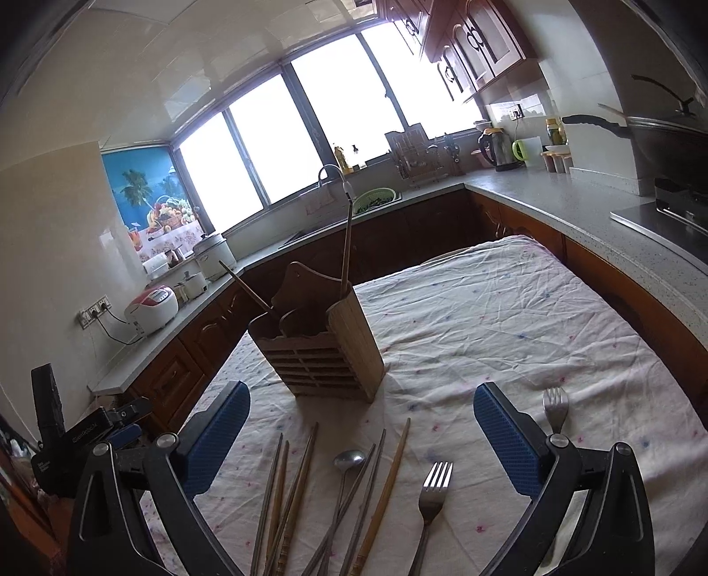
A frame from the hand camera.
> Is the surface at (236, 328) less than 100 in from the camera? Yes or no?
yes
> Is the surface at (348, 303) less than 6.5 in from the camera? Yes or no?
no
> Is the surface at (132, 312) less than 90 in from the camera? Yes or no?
yes
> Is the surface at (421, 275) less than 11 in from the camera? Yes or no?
no
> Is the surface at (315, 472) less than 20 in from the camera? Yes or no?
yes
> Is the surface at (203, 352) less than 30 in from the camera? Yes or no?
no
